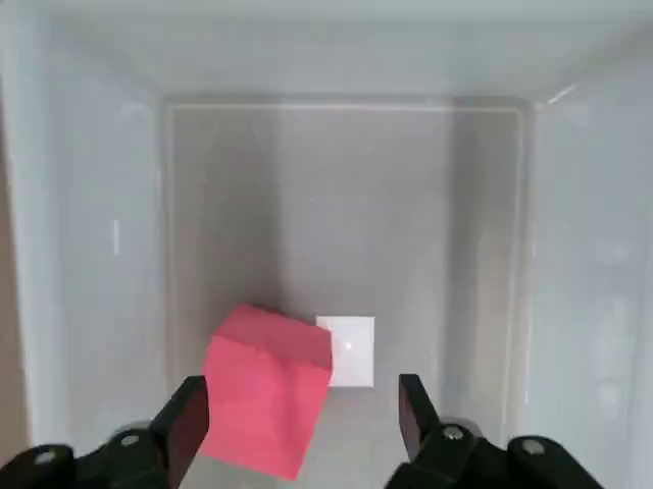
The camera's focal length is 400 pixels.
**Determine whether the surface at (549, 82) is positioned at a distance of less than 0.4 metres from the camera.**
Yes

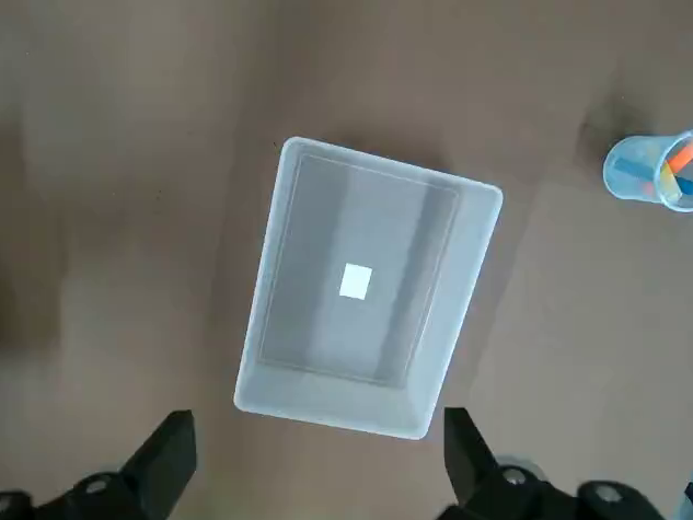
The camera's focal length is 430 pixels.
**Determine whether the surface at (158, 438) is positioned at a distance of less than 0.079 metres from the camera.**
No

